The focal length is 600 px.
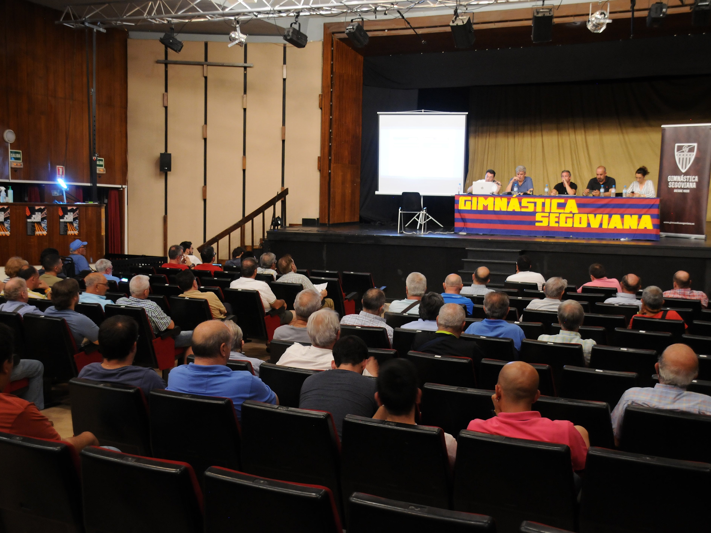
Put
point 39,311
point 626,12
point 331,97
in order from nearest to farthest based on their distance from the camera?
point 39,311, point 626,12, point 331,97

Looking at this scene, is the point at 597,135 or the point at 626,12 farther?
the point at 597,135

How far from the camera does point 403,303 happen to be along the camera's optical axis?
16.7 ft

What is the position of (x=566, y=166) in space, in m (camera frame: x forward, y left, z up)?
(13.20, -4.63, 2.20)

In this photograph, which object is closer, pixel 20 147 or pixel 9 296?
pixel 9 296

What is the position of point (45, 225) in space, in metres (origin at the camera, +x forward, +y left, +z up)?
(9.30, 4.86, 0.65)

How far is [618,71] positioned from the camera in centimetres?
1027

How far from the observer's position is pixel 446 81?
1144 cm

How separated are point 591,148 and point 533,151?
117 centimetres

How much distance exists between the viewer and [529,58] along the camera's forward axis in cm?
1082

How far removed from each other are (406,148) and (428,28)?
2.13 metres

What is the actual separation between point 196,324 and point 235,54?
329 inches

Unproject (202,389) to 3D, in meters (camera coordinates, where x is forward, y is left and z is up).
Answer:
(2.57, 0.66, -0.53)

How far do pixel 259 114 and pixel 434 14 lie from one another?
3.87 metres

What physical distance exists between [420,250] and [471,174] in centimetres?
538

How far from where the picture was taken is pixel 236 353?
3.33m

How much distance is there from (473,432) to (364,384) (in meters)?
0.63

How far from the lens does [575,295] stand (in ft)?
18.5

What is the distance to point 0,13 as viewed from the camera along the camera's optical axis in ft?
31.8

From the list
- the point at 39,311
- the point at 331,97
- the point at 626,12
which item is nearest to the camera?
the point at 39,311

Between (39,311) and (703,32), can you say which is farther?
(703,32)

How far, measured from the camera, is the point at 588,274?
26.9ft

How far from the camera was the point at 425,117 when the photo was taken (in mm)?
11320
